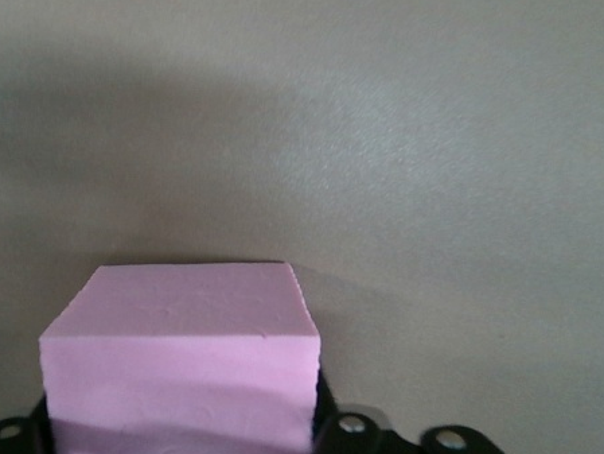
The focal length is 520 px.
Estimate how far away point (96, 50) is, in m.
0.163
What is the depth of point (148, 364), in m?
0.115
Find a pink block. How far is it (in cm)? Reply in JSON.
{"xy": [180, 367], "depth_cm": 11.5}
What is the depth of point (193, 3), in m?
0.162
